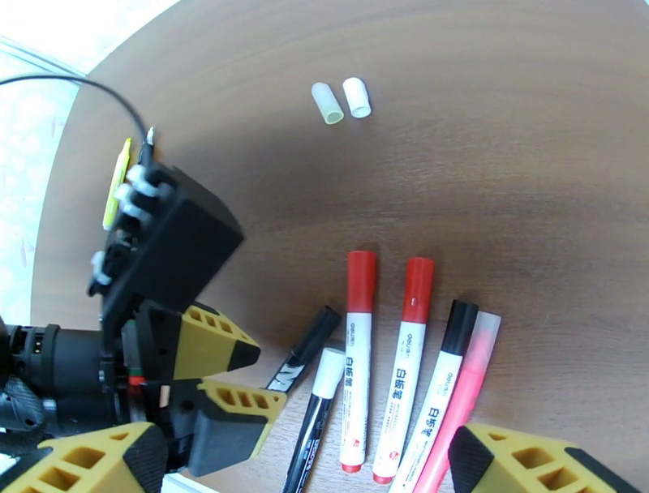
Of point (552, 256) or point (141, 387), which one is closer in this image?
point (141, 387)

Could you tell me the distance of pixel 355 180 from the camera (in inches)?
9.17

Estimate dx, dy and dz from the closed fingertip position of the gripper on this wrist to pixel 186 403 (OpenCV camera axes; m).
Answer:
(-0.060, 0.010, 0.045)

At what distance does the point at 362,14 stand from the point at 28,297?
2.575 ft

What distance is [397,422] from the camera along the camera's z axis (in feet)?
0.607

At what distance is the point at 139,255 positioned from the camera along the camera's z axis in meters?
0.108

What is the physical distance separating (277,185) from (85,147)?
0.449 metres

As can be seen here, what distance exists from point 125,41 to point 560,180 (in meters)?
0.777

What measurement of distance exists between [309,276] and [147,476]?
0.588ft

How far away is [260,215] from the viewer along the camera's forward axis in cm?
26.3

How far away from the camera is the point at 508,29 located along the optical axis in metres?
0.190

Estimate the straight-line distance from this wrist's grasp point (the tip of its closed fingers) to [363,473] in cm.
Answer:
14.7

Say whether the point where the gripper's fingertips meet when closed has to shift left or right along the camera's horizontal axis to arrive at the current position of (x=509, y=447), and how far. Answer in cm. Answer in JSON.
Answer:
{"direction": "right", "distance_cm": 4.8}

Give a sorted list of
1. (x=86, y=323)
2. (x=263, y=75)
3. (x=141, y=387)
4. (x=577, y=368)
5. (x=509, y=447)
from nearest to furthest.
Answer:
(x=509, y=447) < (x=141, y=387) < (x=577, y=368) < (x=263, y=75) < (x=86, y=323)

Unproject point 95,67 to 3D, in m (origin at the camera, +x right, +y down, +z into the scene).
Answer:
(-0.525, -0.479, 0.554)

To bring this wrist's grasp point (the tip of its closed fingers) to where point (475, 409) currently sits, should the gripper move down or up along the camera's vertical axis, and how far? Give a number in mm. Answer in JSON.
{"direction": "down", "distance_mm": 37}

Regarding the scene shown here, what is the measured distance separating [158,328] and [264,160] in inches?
6.51

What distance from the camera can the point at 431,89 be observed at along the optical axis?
215 mm

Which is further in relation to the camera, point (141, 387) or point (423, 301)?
point (423, 301)

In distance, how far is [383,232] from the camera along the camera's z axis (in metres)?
0.220

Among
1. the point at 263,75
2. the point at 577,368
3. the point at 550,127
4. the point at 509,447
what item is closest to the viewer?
the point at 509,447

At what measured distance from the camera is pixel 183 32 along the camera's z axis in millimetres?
381

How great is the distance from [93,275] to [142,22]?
691mm

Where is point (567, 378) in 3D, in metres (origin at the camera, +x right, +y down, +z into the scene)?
(0.153, 0.066, 0.157)

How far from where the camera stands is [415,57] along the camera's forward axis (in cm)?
22.3

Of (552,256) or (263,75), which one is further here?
(263,75)

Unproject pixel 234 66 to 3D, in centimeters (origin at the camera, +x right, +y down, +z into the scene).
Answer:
(-8.9, -21.7, 30.9)
